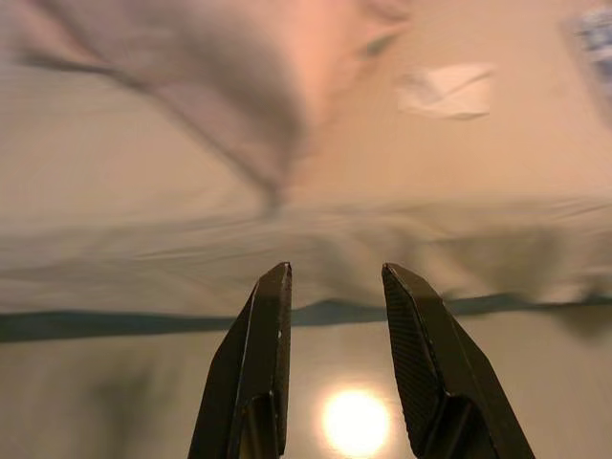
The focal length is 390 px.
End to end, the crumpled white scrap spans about 112 mm.
